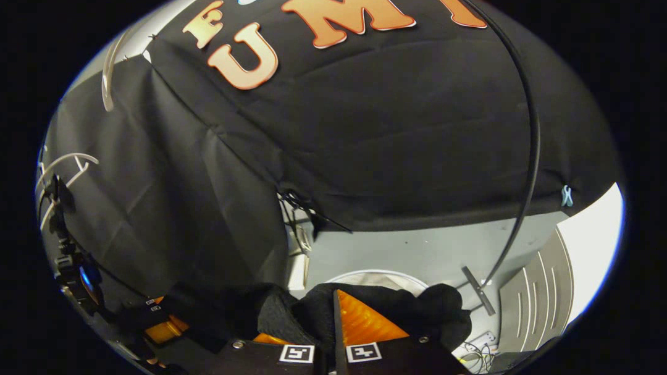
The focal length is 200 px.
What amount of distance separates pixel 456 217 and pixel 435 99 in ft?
2.530

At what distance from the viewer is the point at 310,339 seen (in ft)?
0.250

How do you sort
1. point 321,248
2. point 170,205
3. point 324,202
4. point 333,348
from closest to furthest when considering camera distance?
point 333,348
point 170,205
point 324,202
point 321,248

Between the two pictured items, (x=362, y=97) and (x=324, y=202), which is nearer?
(x=362, y=97)

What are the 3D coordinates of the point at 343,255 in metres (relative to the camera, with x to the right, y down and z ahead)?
(0.073, 0.523, 1.260)

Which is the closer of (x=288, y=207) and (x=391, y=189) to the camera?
(x=391, y=189)

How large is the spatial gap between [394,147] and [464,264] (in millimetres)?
872

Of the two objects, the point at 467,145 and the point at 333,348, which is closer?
the point at 333,348

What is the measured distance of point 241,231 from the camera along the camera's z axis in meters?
1.053

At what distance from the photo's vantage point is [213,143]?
2.859 ft

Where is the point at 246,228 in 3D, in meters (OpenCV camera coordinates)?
(-0.528, 0.278, 1.077)

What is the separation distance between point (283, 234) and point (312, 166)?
600mm

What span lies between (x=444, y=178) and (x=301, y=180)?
0.722 m

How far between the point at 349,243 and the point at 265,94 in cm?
114.4

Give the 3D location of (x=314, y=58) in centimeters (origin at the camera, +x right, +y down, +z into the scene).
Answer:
(-6.0, -50.1, 53.3)

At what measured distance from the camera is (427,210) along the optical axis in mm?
1014

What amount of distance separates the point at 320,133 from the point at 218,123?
0.527 m

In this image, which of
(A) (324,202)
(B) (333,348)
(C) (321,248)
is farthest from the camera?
(C) (321,248)

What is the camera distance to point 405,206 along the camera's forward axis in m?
1.026

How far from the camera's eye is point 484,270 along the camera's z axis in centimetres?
78.0

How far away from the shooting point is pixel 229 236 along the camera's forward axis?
38.89 inches

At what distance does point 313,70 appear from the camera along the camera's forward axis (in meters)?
0.568

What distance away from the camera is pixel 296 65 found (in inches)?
22.12
